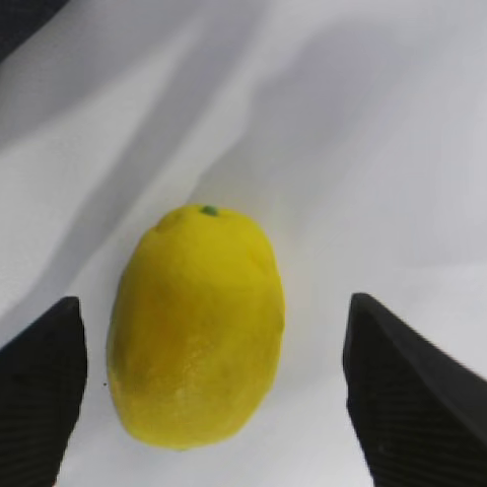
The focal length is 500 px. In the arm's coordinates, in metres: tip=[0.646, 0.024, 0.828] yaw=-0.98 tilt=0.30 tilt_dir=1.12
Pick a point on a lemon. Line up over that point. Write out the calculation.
Lemon: at (194, 325)
Where the gripper would land: (215, 318)
Offset right in the image ≈ -0.005 m
Offset up in the image ≈ -0.002 m
Image right, in the arm's axes = (cos(yaw), sin(yaw)) = (cos(-0.98), sin(-0.98)) = (0.557, -0.830)
Image up, in the arm's axes = (-sin(yaw), cos(yaw)) = (0.830, 0.557)
Move = offset right × image right + offset up × image up = -0.005 × (0.557, -0.830) + (-0.002) × (0.830, 0.557) = (-0.004, 0.003) m
Goal = tip + move = (0.646, 0.024) + (-0.004, 0.003) = (0.642, 0.027) m
Length of the move = √((-0.004)² + 0.003²) = 0.005 m
Lined up before the move (within 0.02 m)? 0.005 < 0.02, so yes
